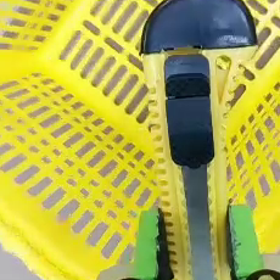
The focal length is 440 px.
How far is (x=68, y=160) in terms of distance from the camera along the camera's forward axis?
1.080ft

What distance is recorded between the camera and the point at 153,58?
0.420 feet

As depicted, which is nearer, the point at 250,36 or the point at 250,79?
the point at 250,36

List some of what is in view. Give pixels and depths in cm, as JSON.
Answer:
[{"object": "yellow-and-black utility knife", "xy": [193, 160], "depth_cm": 13.1}]

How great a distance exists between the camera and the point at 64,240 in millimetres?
260

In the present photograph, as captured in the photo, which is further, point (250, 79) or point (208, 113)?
point (250, 79)

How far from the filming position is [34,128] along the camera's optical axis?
32.8 cm

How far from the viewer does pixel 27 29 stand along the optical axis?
1.181 feet

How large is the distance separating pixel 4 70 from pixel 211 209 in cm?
27.3

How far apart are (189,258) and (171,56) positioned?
66 millimetres

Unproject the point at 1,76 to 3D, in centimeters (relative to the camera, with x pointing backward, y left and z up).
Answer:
(-35.5, 11.6, 5.2)

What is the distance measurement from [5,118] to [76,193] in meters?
0.08

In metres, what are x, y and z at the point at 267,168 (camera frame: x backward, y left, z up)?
(-0.257, -0.076, -0.018)

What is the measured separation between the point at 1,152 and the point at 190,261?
0.20m

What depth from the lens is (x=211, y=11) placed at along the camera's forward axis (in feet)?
0.40

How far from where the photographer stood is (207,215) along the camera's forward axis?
0.14 m

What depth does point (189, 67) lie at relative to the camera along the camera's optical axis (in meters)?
0.12

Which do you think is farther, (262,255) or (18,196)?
(18,196)
